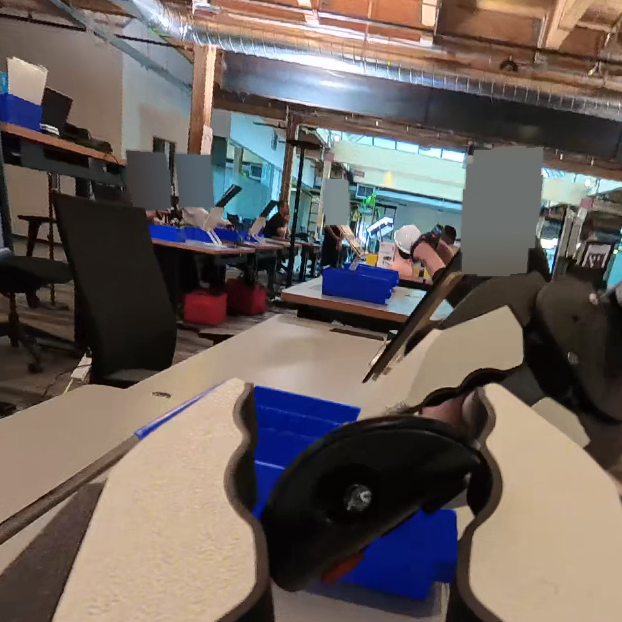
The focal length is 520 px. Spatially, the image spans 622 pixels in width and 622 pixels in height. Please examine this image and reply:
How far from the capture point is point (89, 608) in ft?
0.22

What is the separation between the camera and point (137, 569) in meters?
0.07

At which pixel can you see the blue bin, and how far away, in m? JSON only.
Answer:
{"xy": [390, 562], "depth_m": 0.408}

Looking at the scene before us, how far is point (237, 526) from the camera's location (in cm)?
7.8

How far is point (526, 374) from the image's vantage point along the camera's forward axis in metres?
0.23

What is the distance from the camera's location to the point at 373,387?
119.0cm

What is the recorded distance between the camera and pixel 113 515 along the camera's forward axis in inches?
3.24
